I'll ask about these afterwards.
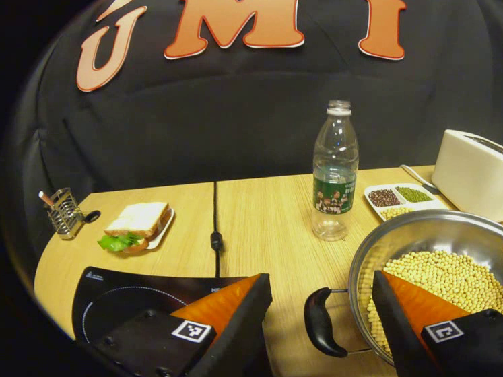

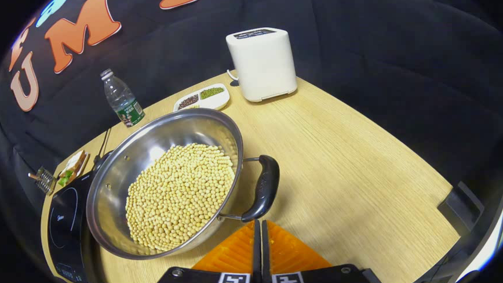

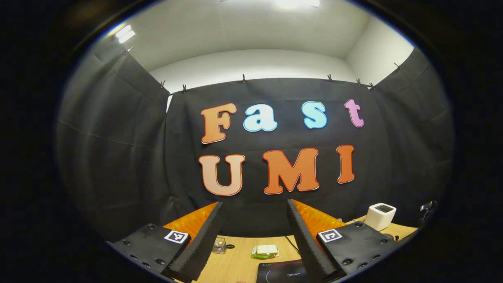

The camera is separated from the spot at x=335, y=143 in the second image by 24.9 centimeters.
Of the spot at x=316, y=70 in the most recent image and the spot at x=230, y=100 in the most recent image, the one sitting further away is the spot at x=316, y=70 in the most recent image.
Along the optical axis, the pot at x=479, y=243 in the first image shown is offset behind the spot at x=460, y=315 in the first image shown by 11.7 centimeters.
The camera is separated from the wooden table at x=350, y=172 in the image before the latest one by 20.3 centimeters.
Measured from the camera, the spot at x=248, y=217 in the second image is 13.6 centimeters away.
